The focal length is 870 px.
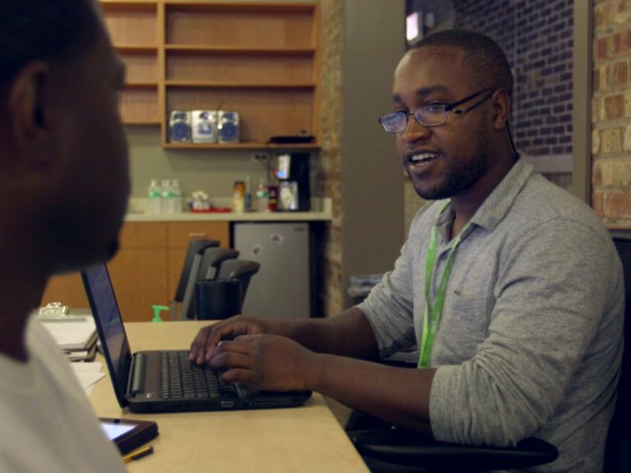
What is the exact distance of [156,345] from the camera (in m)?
1.97

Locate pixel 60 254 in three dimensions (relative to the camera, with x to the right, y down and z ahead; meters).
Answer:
(-0.15, 0.01, 0.51)

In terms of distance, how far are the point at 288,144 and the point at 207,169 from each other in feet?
2.29

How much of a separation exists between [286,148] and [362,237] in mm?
1475

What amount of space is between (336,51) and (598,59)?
358 cm

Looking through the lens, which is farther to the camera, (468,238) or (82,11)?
(468,238)

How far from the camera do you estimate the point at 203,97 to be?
21.6 feet

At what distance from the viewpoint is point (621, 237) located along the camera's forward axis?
1566 mm

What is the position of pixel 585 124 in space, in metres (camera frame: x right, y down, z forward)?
(0.69, -0.29, 2.23)

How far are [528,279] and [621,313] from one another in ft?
0.57

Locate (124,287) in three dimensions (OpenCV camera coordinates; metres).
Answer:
(-1.27, 0.34, 5.76)

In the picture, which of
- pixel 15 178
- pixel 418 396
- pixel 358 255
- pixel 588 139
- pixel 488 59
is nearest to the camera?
pixel 15 178

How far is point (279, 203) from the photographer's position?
21.0 feet

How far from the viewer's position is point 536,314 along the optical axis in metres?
1.38

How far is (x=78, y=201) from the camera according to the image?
508mm

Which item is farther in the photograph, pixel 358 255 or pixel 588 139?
pixel 358 255

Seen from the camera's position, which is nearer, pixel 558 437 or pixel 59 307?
pixel 558 437

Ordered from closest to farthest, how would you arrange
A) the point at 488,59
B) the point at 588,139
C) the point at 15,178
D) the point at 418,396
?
the point at 15,178 → the point at 418,396 → the point at 488,59 → the point at 588,139

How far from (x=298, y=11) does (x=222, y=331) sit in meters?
5.29

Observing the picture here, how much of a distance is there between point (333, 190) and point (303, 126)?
1.09 metres

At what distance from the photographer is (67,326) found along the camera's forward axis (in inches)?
81.7

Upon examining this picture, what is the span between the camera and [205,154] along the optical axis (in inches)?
262

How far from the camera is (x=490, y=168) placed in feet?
5.56
